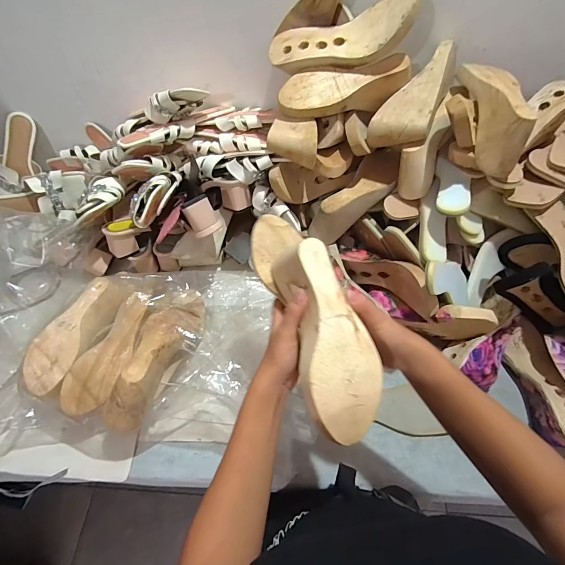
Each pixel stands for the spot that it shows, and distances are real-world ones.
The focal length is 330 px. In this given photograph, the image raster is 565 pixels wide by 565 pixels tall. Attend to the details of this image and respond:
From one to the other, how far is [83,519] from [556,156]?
1577mm

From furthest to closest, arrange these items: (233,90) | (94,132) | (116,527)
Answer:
(116,527), (94,132), (233,90)

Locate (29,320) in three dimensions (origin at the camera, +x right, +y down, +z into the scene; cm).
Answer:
(-51.4, 7.7, 67.6)

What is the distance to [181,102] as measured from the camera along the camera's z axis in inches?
25.10

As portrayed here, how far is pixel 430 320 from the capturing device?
58.5 centimetres

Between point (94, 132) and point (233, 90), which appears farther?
point (94, 132)

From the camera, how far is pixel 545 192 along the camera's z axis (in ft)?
1.799

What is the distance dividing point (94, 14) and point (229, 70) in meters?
0.275

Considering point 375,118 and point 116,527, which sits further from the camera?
point 116,527

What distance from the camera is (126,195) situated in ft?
2.326

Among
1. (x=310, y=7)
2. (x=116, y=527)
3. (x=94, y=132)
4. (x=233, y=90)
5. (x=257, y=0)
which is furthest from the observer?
(x=116, y=527)

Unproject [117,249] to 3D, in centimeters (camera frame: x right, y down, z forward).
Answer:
(-33.4, -6.7, 67.5)

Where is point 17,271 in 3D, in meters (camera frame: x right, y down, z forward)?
(-0.550, -0.022, 0.690)

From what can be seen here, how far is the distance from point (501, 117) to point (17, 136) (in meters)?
0.987

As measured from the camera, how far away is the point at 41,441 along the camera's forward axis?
0.565m

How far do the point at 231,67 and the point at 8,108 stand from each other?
1.781 ft

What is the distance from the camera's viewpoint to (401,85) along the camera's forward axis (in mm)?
549

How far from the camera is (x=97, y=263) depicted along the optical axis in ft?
2.321

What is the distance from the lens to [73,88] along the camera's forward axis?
753 mm

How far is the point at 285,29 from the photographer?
1.825 ft

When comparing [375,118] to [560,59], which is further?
[560,59]

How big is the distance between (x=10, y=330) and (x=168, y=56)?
63.6 cm

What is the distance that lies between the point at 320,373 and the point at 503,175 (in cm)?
45.8
